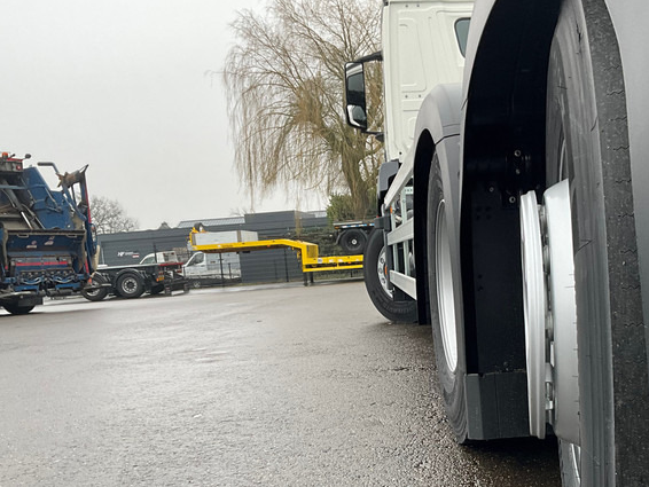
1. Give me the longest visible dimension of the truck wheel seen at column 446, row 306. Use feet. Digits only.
3.3
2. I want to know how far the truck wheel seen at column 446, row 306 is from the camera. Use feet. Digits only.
9.5
